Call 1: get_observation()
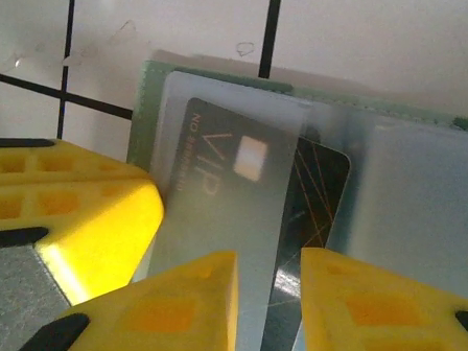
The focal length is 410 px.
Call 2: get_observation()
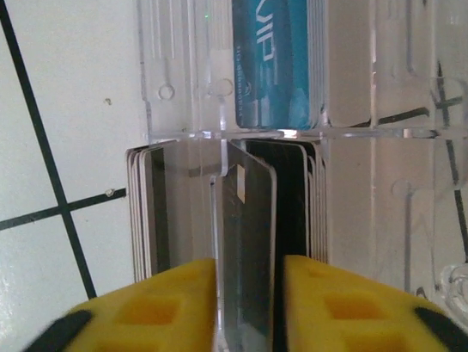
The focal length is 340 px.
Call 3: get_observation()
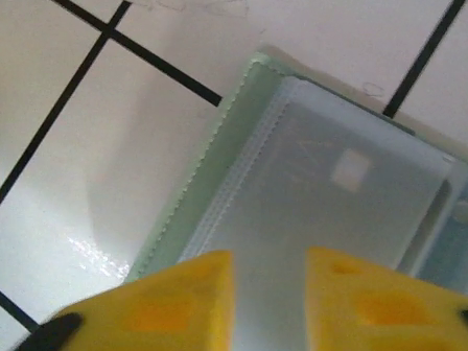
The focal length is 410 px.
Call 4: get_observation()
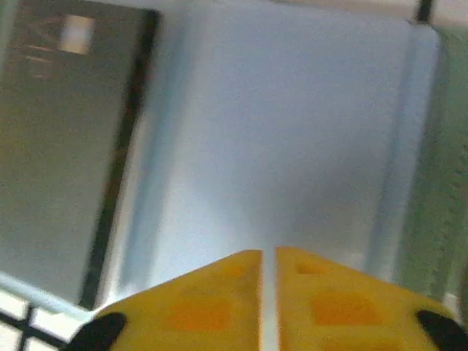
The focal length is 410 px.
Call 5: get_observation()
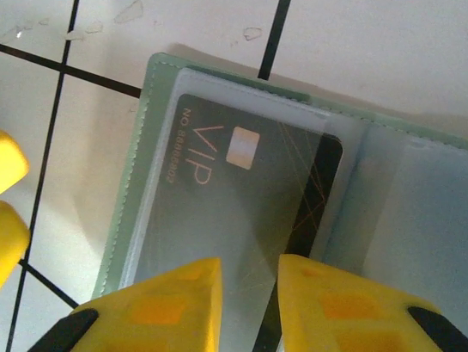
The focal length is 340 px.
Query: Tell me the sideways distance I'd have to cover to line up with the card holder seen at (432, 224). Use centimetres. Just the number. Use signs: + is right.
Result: 4.1
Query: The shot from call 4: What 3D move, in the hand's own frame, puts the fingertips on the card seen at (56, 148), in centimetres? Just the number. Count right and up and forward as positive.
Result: [-6.2, 1.1, 3.6]
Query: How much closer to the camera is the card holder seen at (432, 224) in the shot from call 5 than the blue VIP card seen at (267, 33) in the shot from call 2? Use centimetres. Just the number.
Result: 2.4
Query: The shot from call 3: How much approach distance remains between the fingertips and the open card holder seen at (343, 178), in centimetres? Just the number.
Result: 3.2
